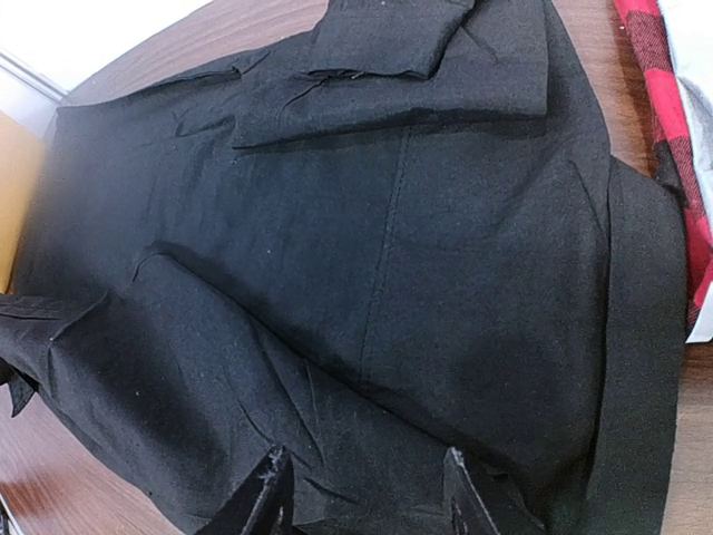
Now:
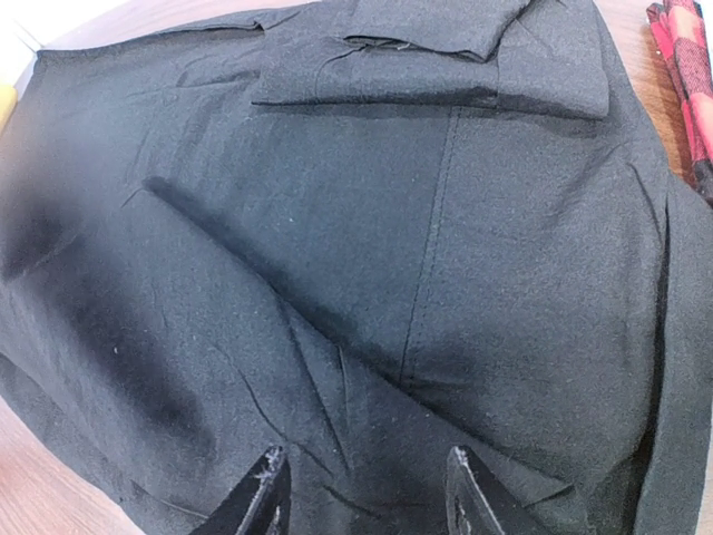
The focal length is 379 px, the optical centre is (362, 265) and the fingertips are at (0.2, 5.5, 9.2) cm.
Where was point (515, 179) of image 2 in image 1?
[462, 191]
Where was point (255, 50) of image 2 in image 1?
[236, 95]
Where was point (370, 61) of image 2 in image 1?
[323, 98]
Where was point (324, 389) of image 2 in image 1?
[295, 395]
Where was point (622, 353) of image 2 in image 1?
[564, 357]
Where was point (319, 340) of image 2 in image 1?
[288, 357]
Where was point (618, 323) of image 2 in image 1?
[560, 326]
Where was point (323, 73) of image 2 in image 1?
[283, 115]
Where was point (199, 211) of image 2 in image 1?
[200, 250]
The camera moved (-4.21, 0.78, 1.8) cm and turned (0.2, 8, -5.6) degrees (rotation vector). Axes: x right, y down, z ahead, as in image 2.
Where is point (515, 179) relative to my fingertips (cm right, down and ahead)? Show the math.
In image 1: (462, 191)
Lens distortion: too large to triangulate
Estimated depth ≈ 15.2 cm
Right of the camera ≈ 6.6 cm
Down from the camera ≈ -3.7 cm
Offset = (right, down, depth) − fingertips = (6.6, -3.7, 15.2) − (0.2, 5.5, 9.2) = (6.4, -9.2, 6.0) cm
If I closed now, would that point be between the fingertips? no
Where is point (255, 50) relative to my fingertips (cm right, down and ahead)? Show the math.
In image 1: (236, 95)
Lens distortion: large, but it mostly cancels out here
Without the rotation = (236, 95) rotated by (-0.2, -8, 5.6) degrees = (193, 72)
Disparity in x = 193 − 255 = -62 px
Pixels from centre = 193 − 362 = -169 px
Depth = (focal length × move right − pixels from centre × move ahead) / disparity = (379 × (-4.21) − (-169) × 1.8) / (-62) = (-1595.59 − (-304.2)) / (-62) = -1291.39 / (-62) = 20.8 cm
Right of the camera ≈ -6.7 cm
Down from the camera ≈ -13.7 cm
Offset = (right, down, depth) − fingertips = (-6.7, -13.7, 20.8) − (0.2, 5.5, 9.2) = (-6.9, -19.2, 11.6) cm
If I closed now, would that point be between the fingertips? no
